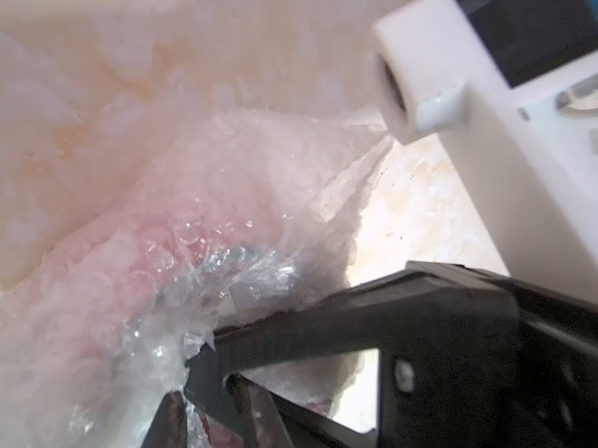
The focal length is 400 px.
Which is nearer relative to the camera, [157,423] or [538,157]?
[157,423]

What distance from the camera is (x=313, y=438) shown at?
0.385 ft

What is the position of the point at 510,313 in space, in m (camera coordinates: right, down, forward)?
(0.044, 0.018, 0.100)

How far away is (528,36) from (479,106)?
0.057 ft

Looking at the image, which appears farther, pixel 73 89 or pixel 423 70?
pixel 73 89

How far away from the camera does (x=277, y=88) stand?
7.94 inches

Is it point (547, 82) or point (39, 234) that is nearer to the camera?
point (547, 82)

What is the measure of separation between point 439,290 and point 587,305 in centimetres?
2.7

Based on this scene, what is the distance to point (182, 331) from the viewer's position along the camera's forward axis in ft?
0.372

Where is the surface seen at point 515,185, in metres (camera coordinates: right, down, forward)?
(0.051, -0.009, 0.111)

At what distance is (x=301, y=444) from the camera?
0.380ft

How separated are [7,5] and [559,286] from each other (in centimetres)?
19.2

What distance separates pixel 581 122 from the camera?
11.2cm

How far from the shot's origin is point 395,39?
109 mm

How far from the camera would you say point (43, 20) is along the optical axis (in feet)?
0.434

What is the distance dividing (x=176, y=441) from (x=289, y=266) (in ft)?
0.188

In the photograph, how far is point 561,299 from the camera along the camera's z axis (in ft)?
0.342
